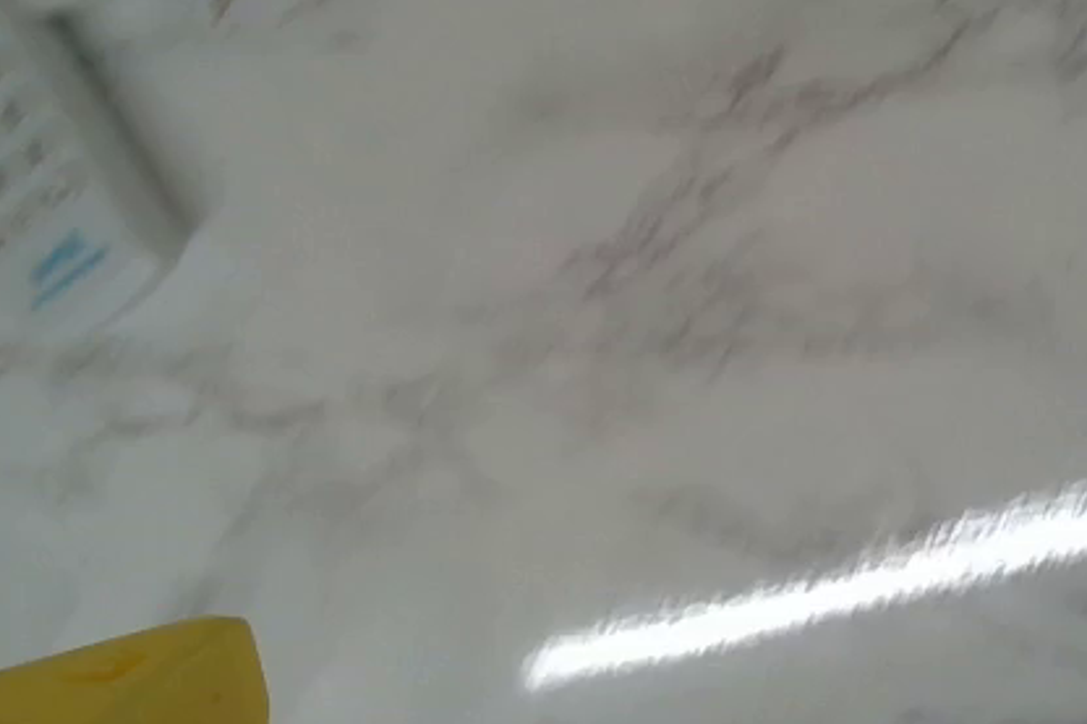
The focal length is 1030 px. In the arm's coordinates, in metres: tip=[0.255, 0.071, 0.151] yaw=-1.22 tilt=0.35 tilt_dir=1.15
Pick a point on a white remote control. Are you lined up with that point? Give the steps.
White remote control: at (56, 202)
Spot straight below the gripper: (852, 325)
Offset right in the image ≈ -0.198 m
Offset up in the image ≈ 0.024 m
Image right, in the arm's axes = (cos(yaw), sin(yaw)) = (cos(-1.22), sin(-1.22)) = (0.344, -0.939)
Image up, in the arm's axes = (-sin(yaw), cos(yaw)) = (0.939, 0.344)
Move = offset right × image right + offset up × image up = -0.198 × (0.344, -0.939) + 0.024 × (0.939, 0.344) = (-0.046, 0.194) m
Target = tip + move = (0.255, 0.071) + (-0.046, 0.194) = (0.209, 0.265) m
Distance to move = √((-0.046)² + 0.194²) = 0.199 m
Lined up (within 0.02 m)? 0.199 ≥ 0.02, so no
